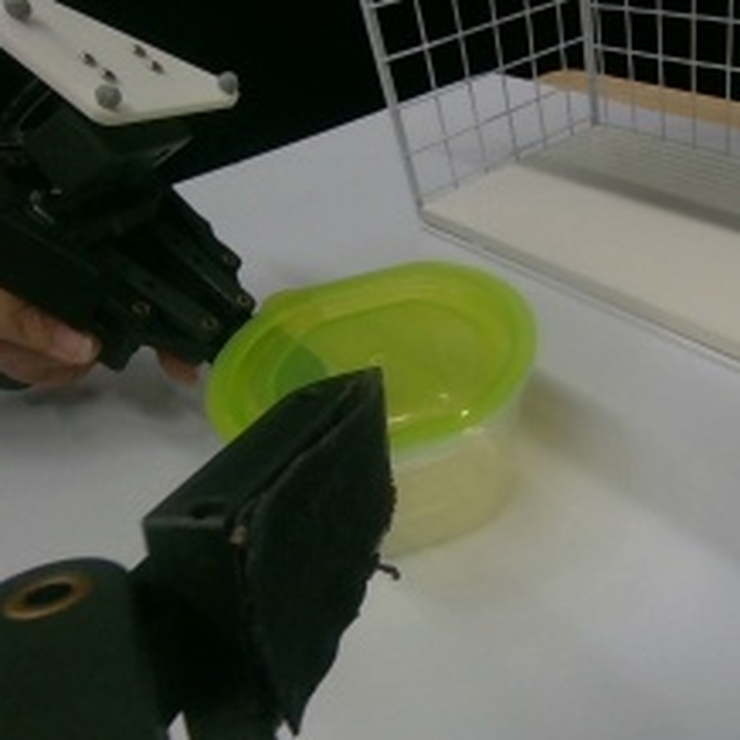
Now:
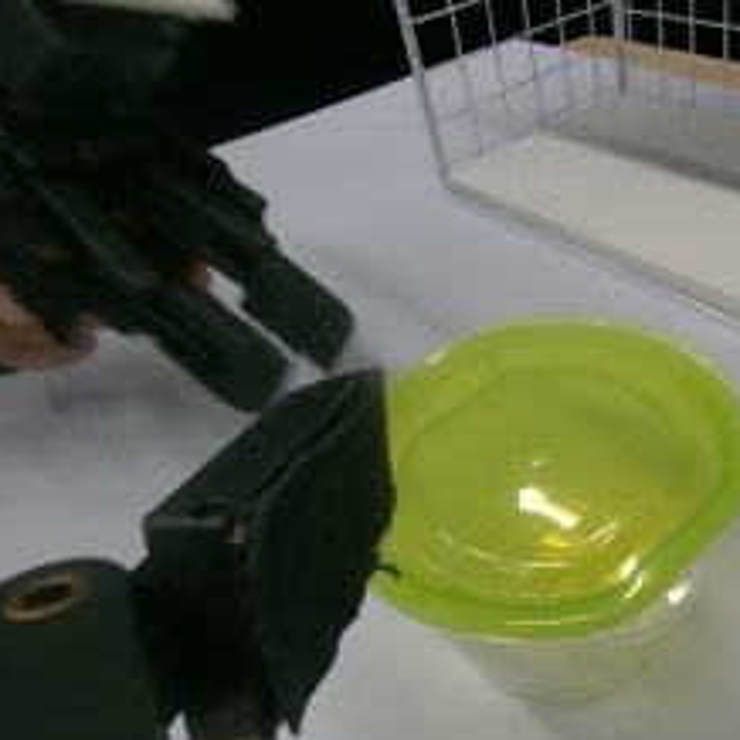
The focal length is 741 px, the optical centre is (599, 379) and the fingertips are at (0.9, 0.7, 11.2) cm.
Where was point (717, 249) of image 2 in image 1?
[686, 278]
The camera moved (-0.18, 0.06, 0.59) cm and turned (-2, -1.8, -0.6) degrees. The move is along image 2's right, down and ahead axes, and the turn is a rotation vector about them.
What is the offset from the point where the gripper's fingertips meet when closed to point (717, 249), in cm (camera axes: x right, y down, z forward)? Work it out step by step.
Match in image 1: (686, 278)
Lens distortion: small
Corrected for the turn = (686, 278) rotated by (2, 1.8, 0.6) degrees = (711, 252)
Disparity in x = 711 - 717 = -6 px, too small to triangulate
Depth: about 33.9 cm
Right of the camera = (x - centre x) * depth / focal length = (717 - 599) * 33.9 / 741 = 5.4 cm
Down from the camera = (y - centre y) * depth / focal length = (249 - 379) * 33.9 / 741 = -5.9 cm
From the fingertips = (right, down, depth) - fingertips = (5.4, -5.9, 33.9) - (0.9, 0.7, 11.2) = (4.5, -6.6, 22.7) cm
Is that point where the fingertips would close? no
